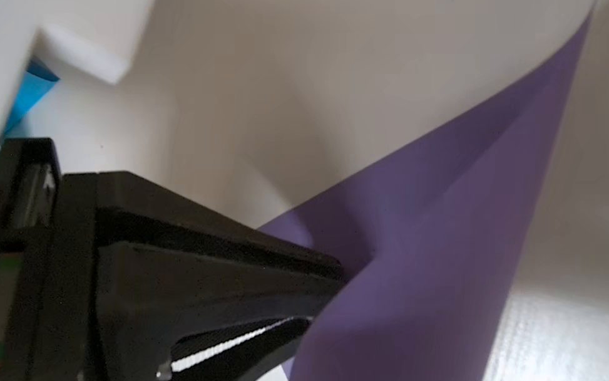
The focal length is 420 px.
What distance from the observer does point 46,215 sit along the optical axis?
4.42 inches

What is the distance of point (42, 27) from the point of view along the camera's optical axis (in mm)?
62

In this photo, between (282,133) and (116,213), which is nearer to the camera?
(116,213)

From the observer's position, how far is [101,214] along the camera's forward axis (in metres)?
0.105

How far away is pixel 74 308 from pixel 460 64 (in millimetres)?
109

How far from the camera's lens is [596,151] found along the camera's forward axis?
0.355 feet

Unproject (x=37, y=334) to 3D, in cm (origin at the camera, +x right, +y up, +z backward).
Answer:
(-5.0, -2.5, -7.3)

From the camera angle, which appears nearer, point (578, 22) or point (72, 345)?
point (72, 345)

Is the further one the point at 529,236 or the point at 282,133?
the point at 282,133

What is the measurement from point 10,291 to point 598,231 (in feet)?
0.452

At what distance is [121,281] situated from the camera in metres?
0.088

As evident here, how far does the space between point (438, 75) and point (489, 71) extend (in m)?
0.012

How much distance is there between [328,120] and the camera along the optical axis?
137 mm

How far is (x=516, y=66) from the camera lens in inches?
4.46

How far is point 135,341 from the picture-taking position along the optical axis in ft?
0.286

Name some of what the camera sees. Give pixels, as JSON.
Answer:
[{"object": "curled purple sheet", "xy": [441, 277]}]

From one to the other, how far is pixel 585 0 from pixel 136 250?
0.381 ft

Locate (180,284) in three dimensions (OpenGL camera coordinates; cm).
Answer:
(-2.9, -2.1, -9.6)
